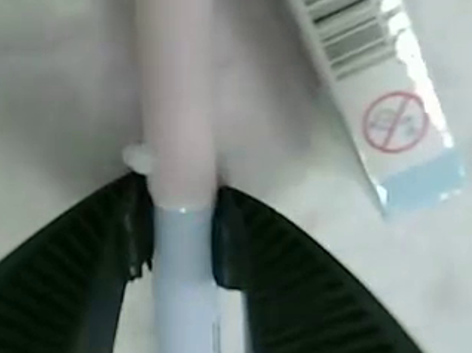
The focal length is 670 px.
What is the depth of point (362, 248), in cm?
12.4
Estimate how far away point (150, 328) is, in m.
0.128
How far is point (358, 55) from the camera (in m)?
0.100
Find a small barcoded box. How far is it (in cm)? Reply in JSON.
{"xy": [354, 17], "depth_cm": 9.8}
